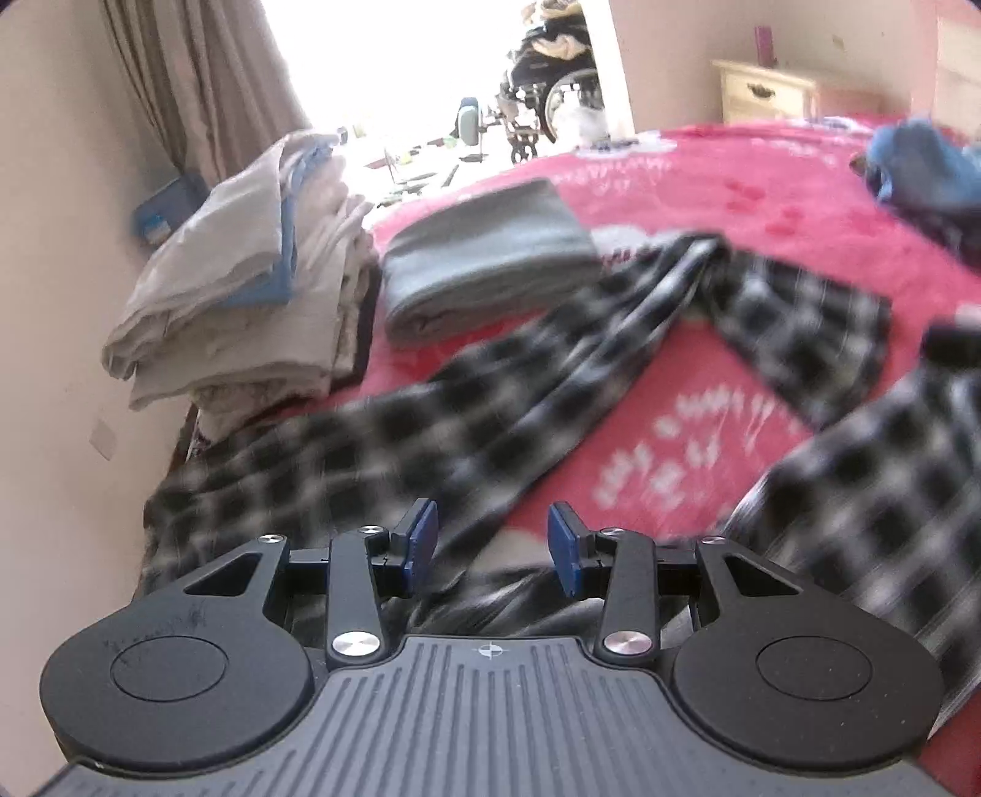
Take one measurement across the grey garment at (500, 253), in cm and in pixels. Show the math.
True size ≈ 23.5 cm
Edges: (385, 290), (583, 228)
Apparent size = √((583 - 385)² + (290 - 228)²) = 207 px
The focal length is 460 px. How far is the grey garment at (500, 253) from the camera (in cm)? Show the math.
Distance from the camera = focal length · true size / apparent size = 460 · 23.5 / 207 = 52.2 cm
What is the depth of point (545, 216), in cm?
52.0
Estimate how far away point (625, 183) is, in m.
0.65
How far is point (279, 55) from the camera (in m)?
1.12
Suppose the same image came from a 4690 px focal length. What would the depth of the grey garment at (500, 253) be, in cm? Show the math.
Distance from the camera = focal length · true size / apparent size = 4690 · 23.5 / 207 = 532.4 cm
